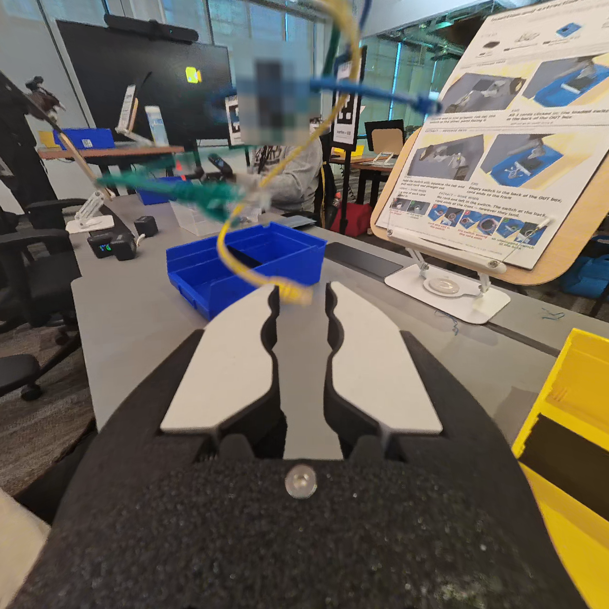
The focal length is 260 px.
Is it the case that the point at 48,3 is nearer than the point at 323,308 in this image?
No

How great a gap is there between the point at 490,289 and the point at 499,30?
480mm

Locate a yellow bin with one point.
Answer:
(566, 428)

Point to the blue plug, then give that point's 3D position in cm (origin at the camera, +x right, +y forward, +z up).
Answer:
[425,102], at (7.8, 16.5, 13.1)

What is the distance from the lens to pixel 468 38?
4.915 m

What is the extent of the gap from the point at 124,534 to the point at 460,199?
0.550 metres

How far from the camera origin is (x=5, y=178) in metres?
1.615

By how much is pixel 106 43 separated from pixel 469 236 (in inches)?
161.04

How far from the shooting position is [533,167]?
1.260 feet

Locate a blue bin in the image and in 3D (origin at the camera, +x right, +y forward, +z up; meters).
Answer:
[197, 263], at (-0.250, 0.598, 0.095)

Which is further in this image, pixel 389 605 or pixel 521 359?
pixel 521 359

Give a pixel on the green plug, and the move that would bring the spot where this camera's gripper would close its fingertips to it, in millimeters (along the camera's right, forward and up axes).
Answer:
(211, 194), offset (-120, 186, 132)

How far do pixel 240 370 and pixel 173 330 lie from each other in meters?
0.464

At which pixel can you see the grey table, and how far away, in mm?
(132, 313), 531 mm

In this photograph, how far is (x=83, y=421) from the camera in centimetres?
106.6

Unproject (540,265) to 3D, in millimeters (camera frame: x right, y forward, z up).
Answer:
(341, 369, 57)

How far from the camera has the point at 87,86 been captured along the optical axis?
2.679 m

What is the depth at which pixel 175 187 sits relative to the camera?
0.306 meters

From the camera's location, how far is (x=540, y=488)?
25.7 cm

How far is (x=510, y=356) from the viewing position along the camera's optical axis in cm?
41.2

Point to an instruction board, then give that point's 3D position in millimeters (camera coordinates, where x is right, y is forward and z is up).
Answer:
(494,148), at (313, 422, 257)

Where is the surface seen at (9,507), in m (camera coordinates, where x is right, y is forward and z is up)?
(-0.312, 0.270, -0.214)

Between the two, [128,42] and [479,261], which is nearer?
[479,261]
